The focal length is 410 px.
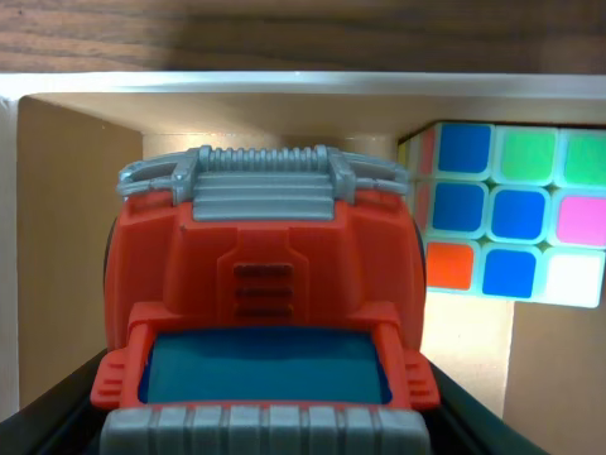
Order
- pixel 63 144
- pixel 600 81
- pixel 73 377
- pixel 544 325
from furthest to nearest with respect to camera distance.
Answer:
pixel 544 325 → pixel 63 144 → pixel 600 81 → pixel 73 377

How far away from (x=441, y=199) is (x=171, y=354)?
10.1cm

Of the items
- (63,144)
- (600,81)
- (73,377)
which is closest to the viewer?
(73,377)

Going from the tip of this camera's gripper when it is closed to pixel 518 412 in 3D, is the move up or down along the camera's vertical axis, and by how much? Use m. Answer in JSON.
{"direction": "down", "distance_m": 0.048}

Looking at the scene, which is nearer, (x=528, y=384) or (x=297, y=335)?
(x=297, y=335)

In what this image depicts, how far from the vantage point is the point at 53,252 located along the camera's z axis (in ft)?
0.412

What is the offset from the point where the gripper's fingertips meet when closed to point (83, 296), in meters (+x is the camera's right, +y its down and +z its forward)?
(-0.072, -0.009, 0.051)

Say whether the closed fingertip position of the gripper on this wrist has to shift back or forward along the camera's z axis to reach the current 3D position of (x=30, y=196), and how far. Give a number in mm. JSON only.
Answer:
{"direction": "forward", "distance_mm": 18}

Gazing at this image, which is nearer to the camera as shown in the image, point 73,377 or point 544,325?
point 73,377

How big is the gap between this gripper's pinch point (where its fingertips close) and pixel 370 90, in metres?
0.074

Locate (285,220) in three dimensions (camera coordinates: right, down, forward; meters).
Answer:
(-0.003, -0.001, 0.072)

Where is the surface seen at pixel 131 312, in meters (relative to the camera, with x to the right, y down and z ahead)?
(-0.030, 0.015, 0.069)

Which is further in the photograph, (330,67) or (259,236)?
(330,67)

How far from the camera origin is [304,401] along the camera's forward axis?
2.38 inches

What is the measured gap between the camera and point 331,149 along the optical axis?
0.083 metres

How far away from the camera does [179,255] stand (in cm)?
6.9

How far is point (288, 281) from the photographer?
0.234 ft

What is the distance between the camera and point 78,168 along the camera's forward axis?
13.6 cm

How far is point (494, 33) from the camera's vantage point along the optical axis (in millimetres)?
190

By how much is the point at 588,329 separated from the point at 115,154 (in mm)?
189

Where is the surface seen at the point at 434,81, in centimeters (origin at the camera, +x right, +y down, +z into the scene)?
(3.2, -3.5, 10.3)

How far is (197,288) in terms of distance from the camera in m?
0.070

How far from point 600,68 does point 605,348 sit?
12.1 cm

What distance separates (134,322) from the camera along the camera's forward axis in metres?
0.068

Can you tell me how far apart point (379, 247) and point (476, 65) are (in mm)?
152

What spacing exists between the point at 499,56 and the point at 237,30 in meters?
0.119

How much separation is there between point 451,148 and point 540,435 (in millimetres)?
127
